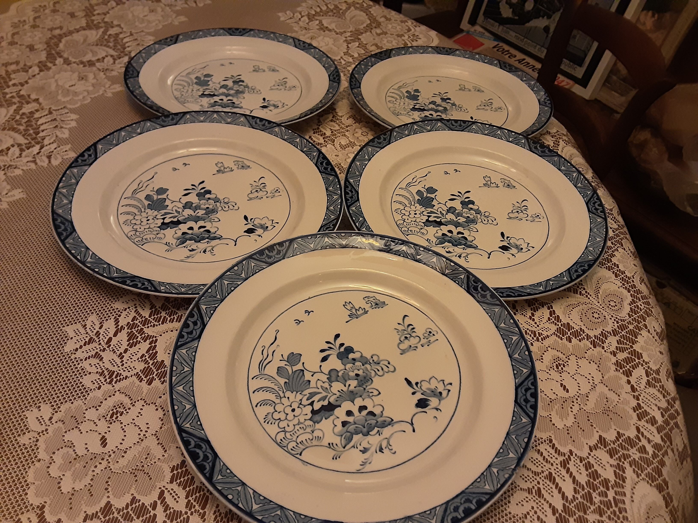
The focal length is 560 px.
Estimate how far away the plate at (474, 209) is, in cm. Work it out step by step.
Endpoints: (361, 147), (600, 259)
Physical span ≈ 25.7 cm
Span in pixels = sqrt((600 - 361)^2 + (259 - 147)^2) = 264 px
Depth = focal length * physical span / span in pixels = 560 * 25.7 / 264 = 54.5 cm
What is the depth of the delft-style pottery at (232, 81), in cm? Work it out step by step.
Endpoints: (125, 66), (340, 83)
Physical span ≈ 26.0 cm
Span in pixels = sqrt((340 - 125)^2 + (83 - 66)^2) = 216 px
Depth = focal length * physical span / span in pixels = 560 * 26.0 / 216 = 67.4 cm
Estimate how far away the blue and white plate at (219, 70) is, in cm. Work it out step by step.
Endpoints: (127, 65), (340, 82)
Physical span ≈ 25.9 cm
Span in pixels = sqrt((340 - 127)^2 + (82 - 65)^2) = 214 px
Depth = focal length * physical span / span in pixels = 560 * 25.9 / 214 = 67.8 cm
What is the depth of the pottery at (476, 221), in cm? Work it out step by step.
Endpoints: (361, 147), (600, 258)
Physical span ≈ 25.7 cm
Span in pixels = sqrt((600 - 361)^2 + (258 - 147)^2) = 264 px
Depth = focal length * physical span / span in pixels = 560 * 25.7 / 264 = 54.5 cm
